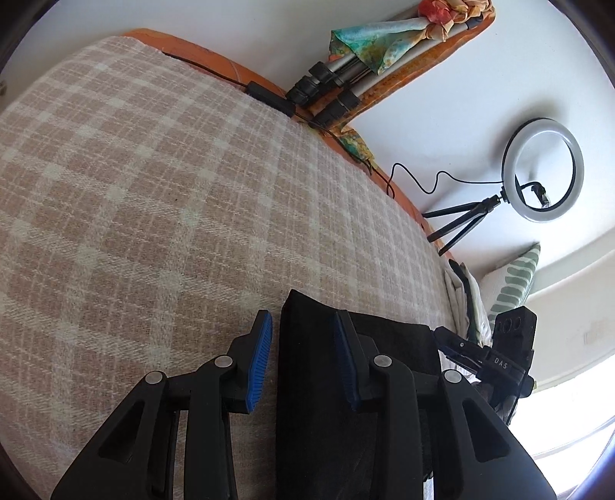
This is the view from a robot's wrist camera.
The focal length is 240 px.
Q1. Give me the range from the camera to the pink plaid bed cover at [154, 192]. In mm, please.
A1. Roughly 115 mm.

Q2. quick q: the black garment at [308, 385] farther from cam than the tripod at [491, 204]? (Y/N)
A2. N.

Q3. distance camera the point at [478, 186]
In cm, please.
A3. Roughly 43.0 cm.

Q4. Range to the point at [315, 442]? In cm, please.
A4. Roughly 11.7 cm.

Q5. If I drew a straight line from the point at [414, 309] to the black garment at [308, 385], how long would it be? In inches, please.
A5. Roughly 8.7 in.

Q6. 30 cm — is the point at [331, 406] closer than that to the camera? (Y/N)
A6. Y.

